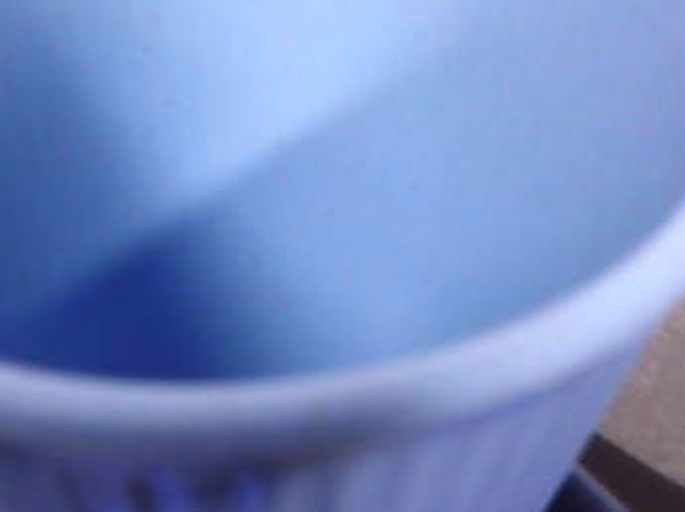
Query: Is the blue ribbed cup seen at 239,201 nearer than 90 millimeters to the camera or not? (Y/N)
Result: N
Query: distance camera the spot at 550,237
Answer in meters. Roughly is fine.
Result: 0.10 meters
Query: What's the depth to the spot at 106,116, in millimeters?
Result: 110 millimeters
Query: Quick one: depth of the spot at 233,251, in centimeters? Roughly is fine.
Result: 13 centimeters
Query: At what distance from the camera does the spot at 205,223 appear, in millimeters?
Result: 125 millimeters
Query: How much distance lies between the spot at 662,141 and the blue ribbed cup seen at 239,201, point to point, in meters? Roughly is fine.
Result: 0.06 meters
